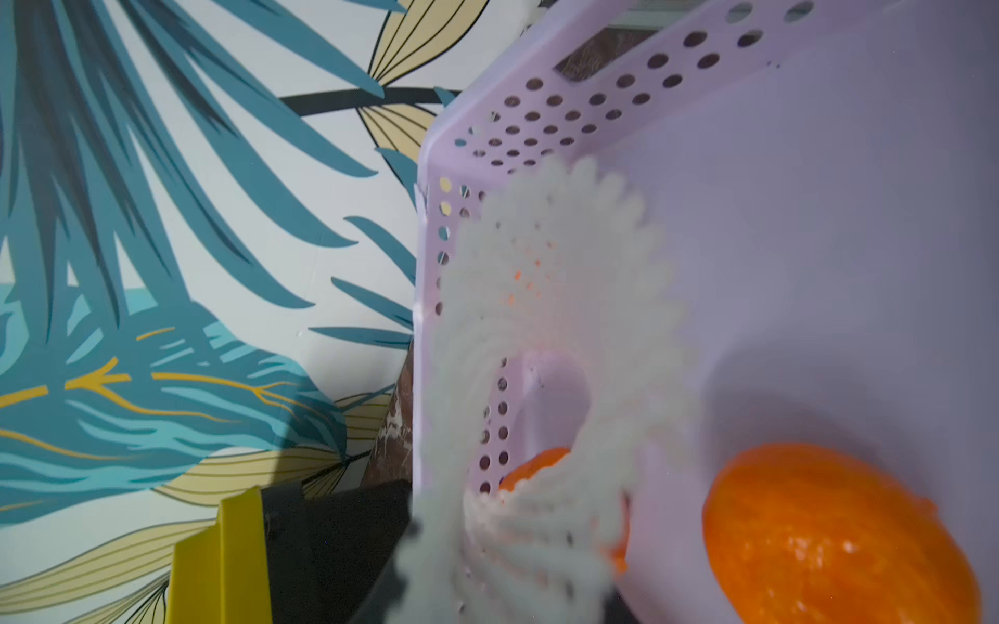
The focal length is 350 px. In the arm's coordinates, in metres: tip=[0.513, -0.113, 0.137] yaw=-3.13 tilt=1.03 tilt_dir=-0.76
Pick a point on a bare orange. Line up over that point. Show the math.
Bare orange: pixel (830, 549)
Where the gripper would land: (680, 451)
Gap right in the image ≈ 0.057 m
Gap up in the image ≈ -0.012 m
Image right, in the arm's axes = (cos(yaw), sin(yaw)) = (cos(-3.13), sin(-3.13)) = (-1.000, -0.012)
Image up, in the arm's axes = (-sin(yaw), cos(yaw)) = (0.012, -1.000)
Move = gap right × image right + gap up × image up = 0.057 × (-1.000, -0.012) + (-0.012) × (0.012, -1.000) = (-0.057, 0.011) m
Target = tip + move = (0.513, -0.113) + (-0.057, 0.011) = (0.456, -0.102) m
Distance to move = √((-0.057)² + 0.011²) = 0.058 m
Already lined up (within 0.02 m)? 0.058 ≥ 0.02, so no
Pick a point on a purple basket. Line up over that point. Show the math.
Purple basket: pixel (803, 141)
Where the gripper would land: (680, 451)
Gap right in the image ≈ 0.060 m
Gap up in the image ≈ 0.120 m
Image right, in the arm's axes = (cos(yaw), sin(yaw)) = (cos(-3.13), sin(-3.13)) = (-1.000, -0.012)
Image up, in the arm's axes = (-sin(yaw), cos(yaw)) = (0.012, -1.000)
Move = gap right × image right + gap up × image up = 0.060 × (-1.000, -0.012) + 0.120 × (0.012, -1.000) = (-0.059, -0.121) m
Target = tip + move = (0.513, -0.113) + (-0.059, -0.121) = (0.454, -0.234) m
Distance to move = √((-0.059)² + (-0.121)²) = 0.135 m
Already lined up (within 0.02 m)? 0.135 ≥ 0.02, so no
